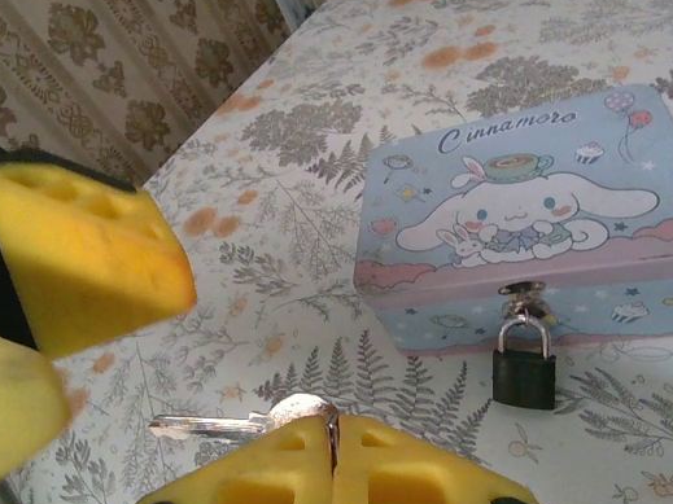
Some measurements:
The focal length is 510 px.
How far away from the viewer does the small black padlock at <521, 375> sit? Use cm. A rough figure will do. 27 centimeters
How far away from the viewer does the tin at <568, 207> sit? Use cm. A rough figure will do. 26 centimeters
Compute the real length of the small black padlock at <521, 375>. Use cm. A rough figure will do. 5 centimeters
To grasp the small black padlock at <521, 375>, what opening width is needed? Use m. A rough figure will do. 0.03 meters
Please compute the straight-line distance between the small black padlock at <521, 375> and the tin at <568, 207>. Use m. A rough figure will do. 0.09 meters
